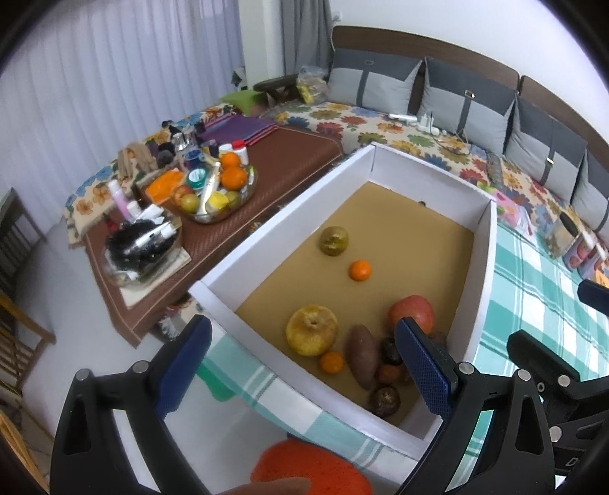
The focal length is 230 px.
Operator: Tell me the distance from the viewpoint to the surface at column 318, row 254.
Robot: The depth is 405mm.
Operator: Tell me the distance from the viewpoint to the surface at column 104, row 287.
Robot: The depth is 457mm.
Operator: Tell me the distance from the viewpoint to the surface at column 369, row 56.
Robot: The depth is 1030mm.
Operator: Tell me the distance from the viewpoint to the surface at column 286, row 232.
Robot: The depth is 356mm.
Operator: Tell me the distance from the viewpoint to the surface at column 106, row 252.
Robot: The depth is 443mm.
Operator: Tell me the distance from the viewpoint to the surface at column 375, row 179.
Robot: The depth is 535mm.
